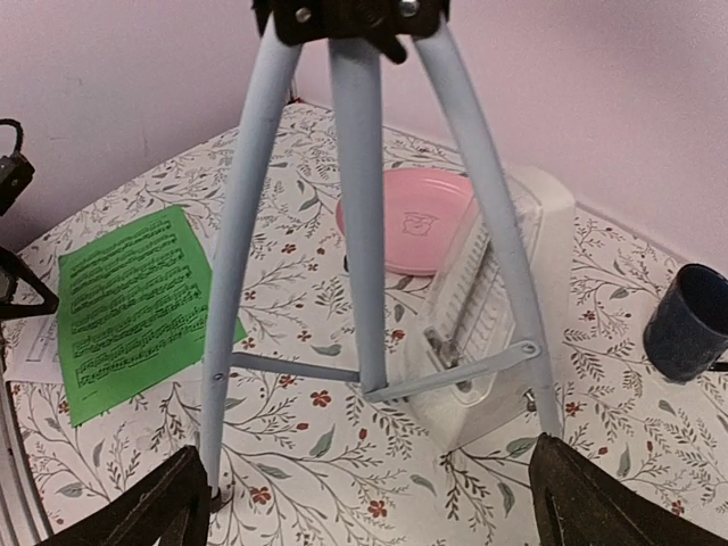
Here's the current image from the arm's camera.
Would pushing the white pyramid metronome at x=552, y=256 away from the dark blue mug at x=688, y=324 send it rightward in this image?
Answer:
No
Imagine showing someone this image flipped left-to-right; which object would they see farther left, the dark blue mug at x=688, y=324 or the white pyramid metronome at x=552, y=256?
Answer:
The dark blue mug
